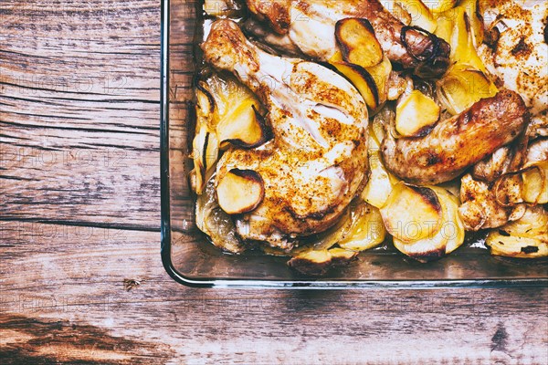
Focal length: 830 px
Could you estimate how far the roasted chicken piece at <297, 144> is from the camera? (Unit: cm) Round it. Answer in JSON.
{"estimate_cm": 61}
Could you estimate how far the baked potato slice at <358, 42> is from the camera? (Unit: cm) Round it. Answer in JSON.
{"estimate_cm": 61}
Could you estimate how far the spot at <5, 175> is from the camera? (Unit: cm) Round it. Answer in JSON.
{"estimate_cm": 70}
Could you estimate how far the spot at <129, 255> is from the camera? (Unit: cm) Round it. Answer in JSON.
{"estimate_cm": 69}
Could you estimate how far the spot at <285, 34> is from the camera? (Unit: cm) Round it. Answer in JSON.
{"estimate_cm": 63}
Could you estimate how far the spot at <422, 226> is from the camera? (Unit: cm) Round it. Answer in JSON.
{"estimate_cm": 62}
